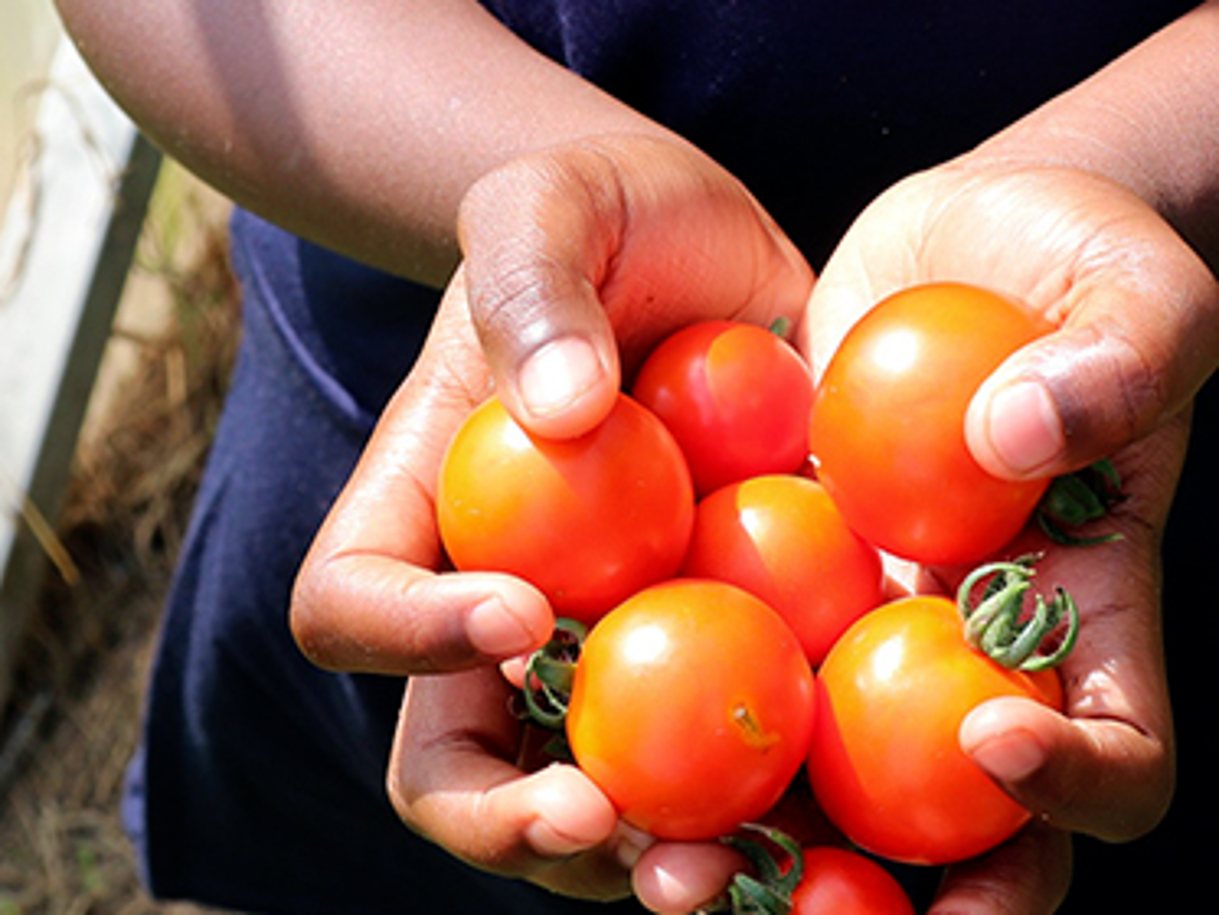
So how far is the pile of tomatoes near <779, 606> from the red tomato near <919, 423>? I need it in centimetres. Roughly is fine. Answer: 5 cm
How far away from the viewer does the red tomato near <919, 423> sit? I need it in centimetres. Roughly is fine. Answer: 55 cm
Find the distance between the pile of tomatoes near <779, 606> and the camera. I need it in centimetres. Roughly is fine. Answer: 58 cm
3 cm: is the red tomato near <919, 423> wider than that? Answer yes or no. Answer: yes
